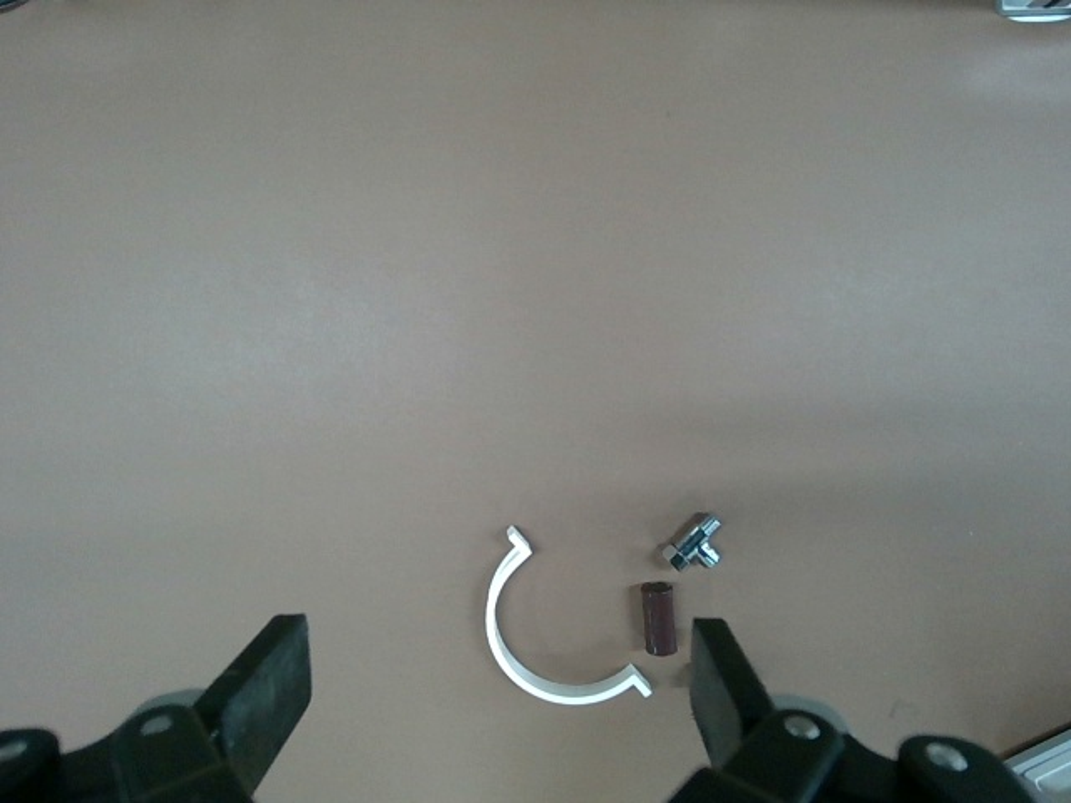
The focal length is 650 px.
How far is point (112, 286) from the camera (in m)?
0.582
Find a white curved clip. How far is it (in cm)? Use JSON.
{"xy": [556, 693], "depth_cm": 60.0}
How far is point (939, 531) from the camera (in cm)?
61.3
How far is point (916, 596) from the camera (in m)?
0.617
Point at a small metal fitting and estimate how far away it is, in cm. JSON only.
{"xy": [690, 547], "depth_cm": 58.9}
